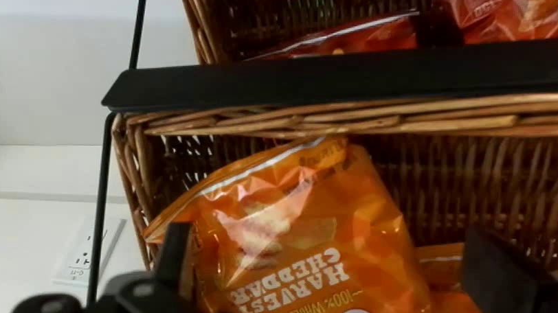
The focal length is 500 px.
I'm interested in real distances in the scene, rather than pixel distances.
How long would a straight line from the spot at column 34, row 269 to the spot at column 7, row 133 be? -> About 11.3 in, straight-line.
Would the spot at column 196, row 7 be farther from the viewpoint than the spot at column 387, row 58? -> Yep
Where in the image can you see a snack packet? -> column 302, row 235
